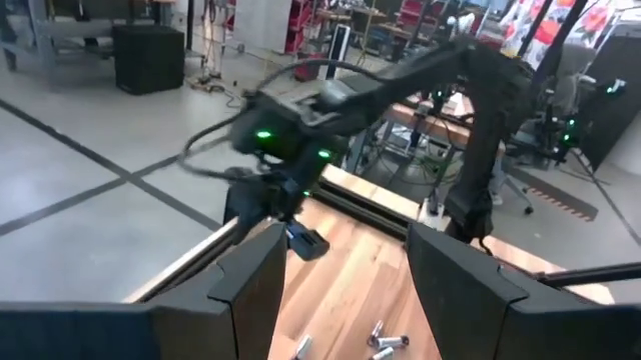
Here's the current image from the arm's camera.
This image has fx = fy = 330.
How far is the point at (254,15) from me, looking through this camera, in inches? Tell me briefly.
The z-distance from the camera to the point at (254,15) is 192.3 inches.
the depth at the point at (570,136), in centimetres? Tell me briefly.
Seen from the camera, the point at (570,136) lies at a depth of 150.1 centimetres.
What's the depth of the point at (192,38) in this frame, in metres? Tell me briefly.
The distance between the lens and the point at (192,38) is 4.438 metres.
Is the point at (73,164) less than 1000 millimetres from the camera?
no
